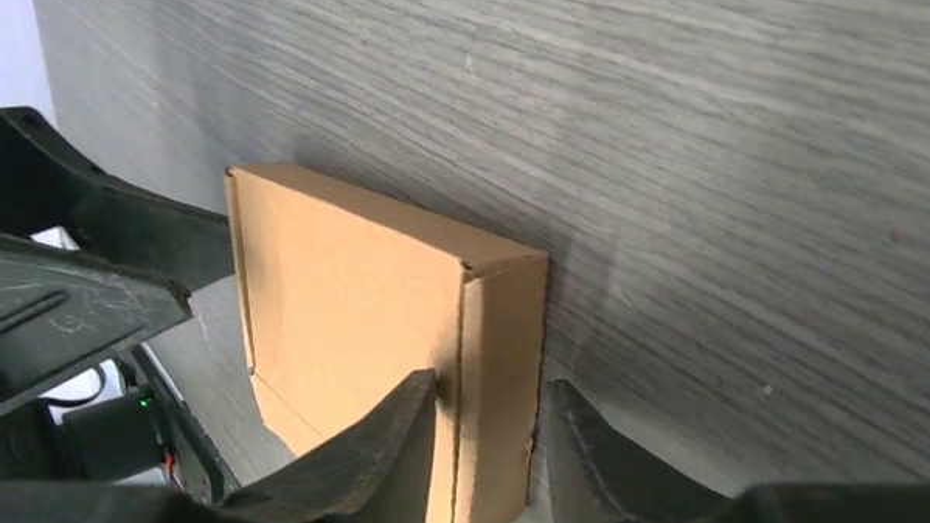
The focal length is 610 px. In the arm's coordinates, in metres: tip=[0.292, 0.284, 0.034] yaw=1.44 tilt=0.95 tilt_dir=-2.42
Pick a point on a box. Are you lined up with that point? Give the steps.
Box: pixel (367, 289)
Going straight down, the gripper lands at: (487, 386)
Gap right in the picture ≈ -0.037 m
Gap up in the picture ≈ 0.019 m
Picture right, in the arm's axes = (cos(yaw), sin(yaw)) = (cos(1.44), sin(1.44)) = (0.130, 0.991)
Picture up, in the arm's axes = (-sin(yaw), cos(yaw)) = (-0.991, 0.130)
Move = gap right × picture right + gap up × picture up = -0.037 × (0.130, 0.991) + 0.019 × (-0.991, 0.130) = (-0.024, -0.034) m
New position = tip + move = (0.292, 0.284) + (-0.024, -0.034) = (0.268, 0.250) m
Length of the move = √((-0.024)² + (-0.034)²) = 0.042 m
Lined up (within 0.02 m)? 0.042 ≥ 0.02, so no
